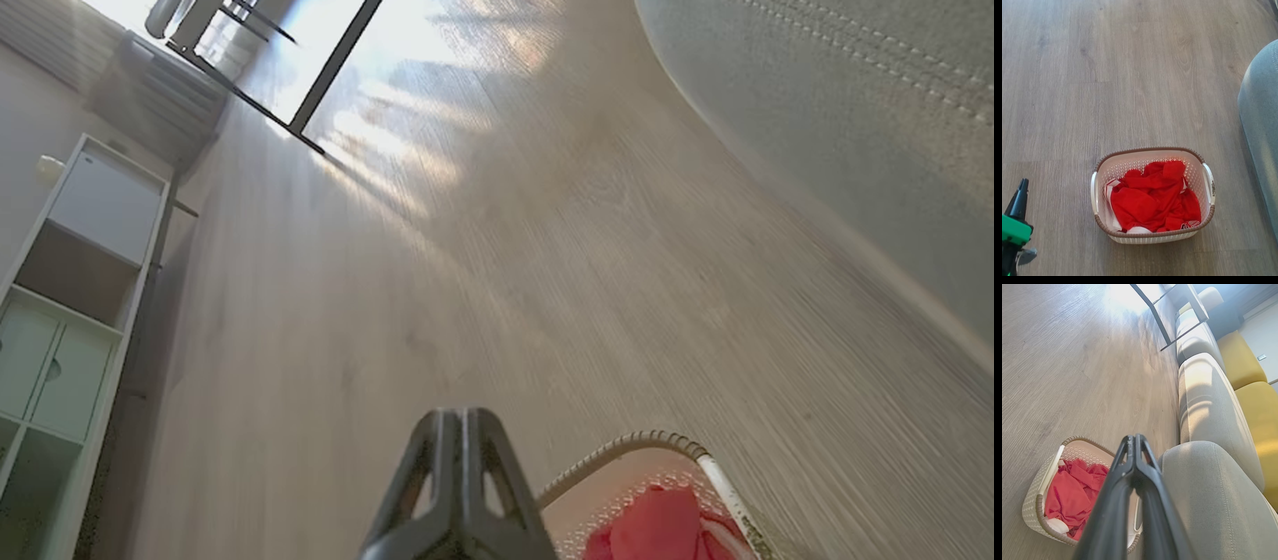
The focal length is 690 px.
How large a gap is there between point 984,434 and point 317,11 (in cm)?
281.7

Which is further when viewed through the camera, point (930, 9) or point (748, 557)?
point (748, 557)

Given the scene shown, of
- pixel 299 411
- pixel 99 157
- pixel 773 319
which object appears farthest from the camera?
pixel 99 157

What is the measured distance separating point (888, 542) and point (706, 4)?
36.1 cm

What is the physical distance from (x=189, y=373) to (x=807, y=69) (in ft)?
6.16

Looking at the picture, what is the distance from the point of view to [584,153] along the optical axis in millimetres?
930

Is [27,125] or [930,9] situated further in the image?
[27,125]

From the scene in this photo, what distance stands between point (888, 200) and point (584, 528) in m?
0.31

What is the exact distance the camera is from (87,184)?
2.33 metres

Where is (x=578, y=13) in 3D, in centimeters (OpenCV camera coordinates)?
(12.8, -42.6, 112.3)

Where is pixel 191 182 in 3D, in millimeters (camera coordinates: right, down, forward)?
(-1475, -470, 3228)

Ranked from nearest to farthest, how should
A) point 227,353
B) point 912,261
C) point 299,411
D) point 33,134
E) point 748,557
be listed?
1. point 912,261
2. point 748,557
3. point 299,411
4. point 227,353
5. point 33,134

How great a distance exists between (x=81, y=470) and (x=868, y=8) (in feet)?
5.99

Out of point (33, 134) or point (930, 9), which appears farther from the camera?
point (33, 134)

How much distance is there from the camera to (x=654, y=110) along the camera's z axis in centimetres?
86.1

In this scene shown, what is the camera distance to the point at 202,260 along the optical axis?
2.36 meters

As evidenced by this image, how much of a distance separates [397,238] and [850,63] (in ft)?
3.40

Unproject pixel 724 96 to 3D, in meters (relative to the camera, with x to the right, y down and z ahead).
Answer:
(0.120, -0.097, 0.376)

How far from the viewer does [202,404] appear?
1651mm

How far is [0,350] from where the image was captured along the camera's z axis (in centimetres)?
164.7

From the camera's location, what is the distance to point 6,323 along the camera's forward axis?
5.616 feet

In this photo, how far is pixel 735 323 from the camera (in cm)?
62.2

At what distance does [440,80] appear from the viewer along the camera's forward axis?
1.45 metres
